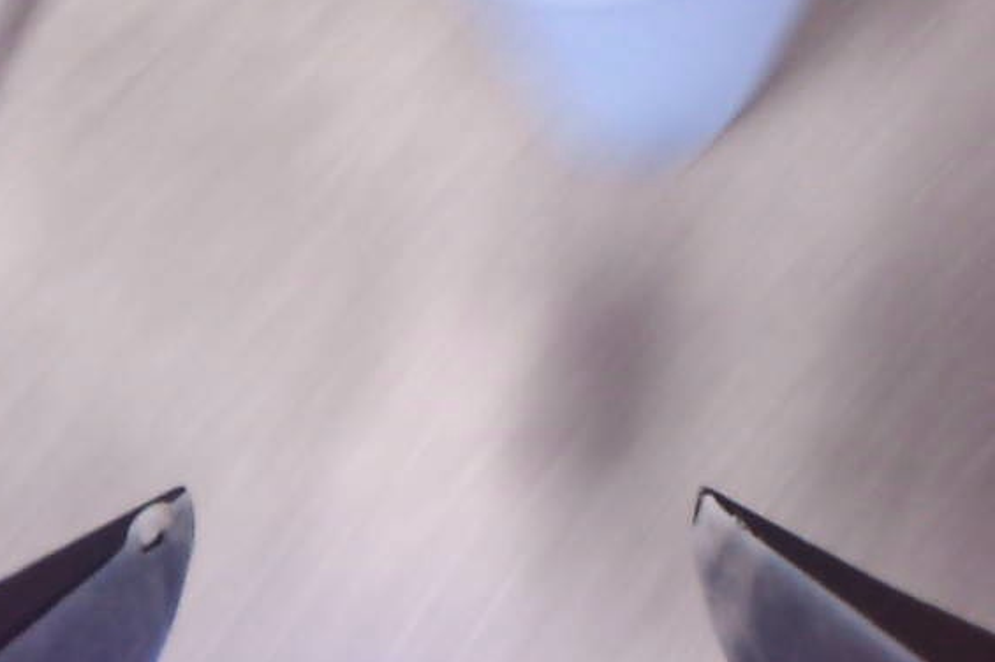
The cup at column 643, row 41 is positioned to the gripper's right.
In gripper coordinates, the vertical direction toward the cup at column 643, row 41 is up.
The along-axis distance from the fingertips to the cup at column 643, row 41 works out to 20 millimeters.
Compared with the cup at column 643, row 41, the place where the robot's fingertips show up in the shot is lower.
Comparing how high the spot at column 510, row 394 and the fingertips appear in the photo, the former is higher.
